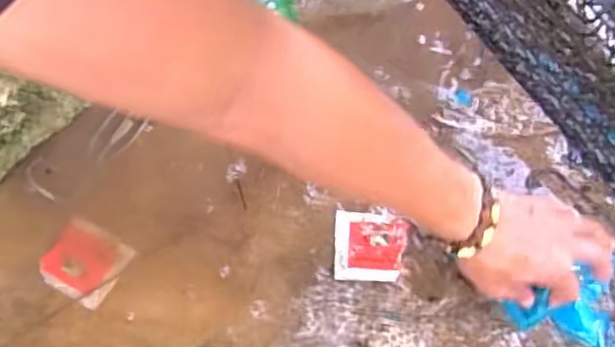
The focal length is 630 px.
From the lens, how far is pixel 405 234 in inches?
23.08

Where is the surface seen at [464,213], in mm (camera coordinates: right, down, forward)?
(105, 27, 419)

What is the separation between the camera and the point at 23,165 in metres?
0.610

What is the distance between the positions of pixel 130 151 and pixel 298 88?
36.1 centimetres

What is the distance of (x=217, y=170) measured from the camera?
1.983 feet

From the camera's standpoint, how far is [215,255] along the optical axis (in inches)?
23.21

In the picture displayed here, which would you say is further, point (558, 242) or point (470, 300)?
point (470, 300)

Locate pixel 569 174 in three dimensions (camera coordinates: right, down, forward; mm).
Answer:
(251, 1, 603)

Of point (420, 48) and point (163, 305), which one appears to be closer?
point (163, 305)

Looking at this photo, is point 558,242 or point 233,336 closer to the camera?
point 558,242

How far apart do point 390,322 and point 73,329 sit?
286 millimetres

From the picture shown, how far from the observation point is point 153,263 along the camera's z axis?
588 millimetres

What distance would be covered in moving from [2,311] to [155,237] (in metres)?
0.151

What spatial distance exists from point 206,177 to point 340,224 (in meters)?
0.136

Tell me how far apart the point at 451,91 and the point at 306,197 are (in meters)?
0.183

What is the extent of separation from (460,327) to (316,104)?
13.17 inches

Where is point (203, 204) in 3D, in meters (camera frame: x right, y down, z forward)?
(-0.099, 0.030, 0.600)

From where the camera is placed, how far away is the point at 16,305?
22.62 inches

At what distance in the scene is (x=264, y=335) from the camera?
56.3 cm

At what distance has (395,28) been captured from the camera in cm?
64.5

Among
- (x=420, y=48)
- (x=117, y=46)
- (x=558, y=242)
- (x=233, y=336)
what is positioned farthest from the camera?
(x=420, y=48)

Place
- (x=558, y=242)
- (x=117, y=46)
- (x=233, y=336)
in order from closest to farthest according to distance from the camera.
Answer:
(x=117, y=46) → (x=558, y=242) → (x=233, y=336)

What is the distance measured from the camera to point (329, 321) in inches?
22.21
